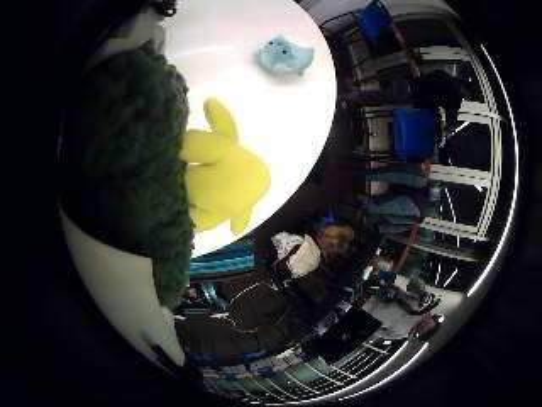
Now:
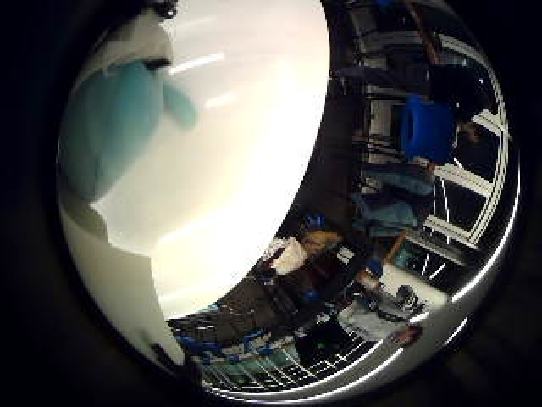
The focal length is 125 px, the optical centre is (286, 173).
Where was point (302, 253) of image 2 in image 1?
[317, 253]
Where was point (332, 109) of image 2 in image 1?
[337, 129]
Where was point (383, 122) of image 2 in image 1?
[380, 137]
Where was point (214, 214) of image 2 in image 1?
[298, 132]
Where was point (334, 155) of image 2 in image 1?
[340, 166]
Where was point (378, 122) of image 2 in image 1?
[376, 138]
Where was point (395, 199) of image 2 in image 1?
[397, 195]
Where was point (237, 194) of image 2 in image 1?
[307, 127]
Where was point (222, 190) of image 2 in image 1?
[302, 123]
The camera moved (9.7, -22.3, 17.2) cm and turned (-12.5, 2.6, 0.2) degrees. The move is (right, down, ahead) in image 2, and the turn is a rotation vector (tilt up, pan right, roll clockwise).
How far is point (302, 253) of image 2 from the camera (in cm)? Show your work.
In image 1: (317, 253)
Lens distortion: too large to triangulate
Depth ≈ 103.1 cm
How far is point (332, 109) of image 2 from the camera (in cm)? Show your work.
In image 1: (337, 129)
Lens distortion: too large to triangulate
Depth ≈ 115.8 cm
